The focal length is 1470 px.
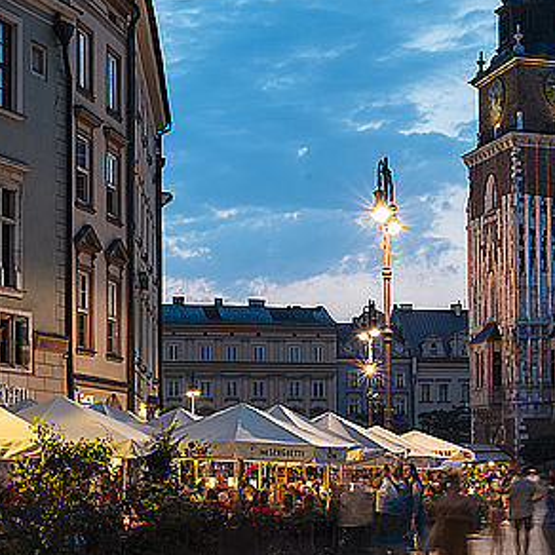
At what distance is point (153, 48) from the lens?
166ft

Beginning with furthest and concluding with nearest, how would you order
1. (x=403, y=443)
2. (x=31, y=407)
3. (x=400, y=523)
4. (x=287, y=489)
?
(x=403, y=443) > (x=287, y=489) > (x=31, y=407) > (x=400, y=523)

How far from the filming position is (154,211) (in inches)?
2158

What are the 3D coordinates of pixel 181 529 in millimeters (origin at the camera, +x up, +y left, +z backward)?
(-3904, 1487, -22713)

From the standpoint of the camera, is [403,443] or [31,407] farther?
[403,443]

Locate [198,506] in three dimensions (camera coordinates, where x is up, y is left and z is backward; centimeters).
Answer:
(-365, 126, -2337)

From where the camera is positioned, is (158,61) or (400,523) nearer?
(400,523)

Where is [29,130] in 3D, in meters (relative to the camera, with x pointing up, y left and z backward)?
(3.42, 5.77, -34.46)

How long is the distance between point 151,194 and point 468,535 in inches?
1365

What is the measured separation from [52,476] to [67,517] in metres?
0.70

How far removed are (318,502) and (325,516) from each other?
3.20 ft

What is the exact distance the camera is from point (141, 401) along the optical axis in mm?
46032

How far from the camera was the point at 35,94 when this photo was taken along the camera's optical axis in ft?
115

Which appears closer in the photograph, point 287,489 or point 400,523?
point 400,523

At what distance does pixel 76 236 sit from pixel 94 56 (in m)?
5.46

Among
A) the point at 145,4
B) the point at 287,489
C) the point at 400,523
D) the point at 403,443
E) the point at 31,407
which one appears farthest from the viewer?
the point at 145,4

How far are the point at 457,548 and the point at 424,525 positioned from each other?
4.83 m

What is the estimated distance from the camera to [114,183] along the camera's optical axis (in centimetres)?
4128

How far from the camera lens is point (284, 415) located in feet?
99.0

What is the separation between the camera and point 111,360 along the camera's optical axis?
40073mm

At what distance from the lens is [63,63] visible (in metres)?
36.1

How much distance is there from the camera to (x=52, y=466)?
68.2ft

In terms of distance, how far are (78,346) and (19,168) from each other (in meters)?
5.50
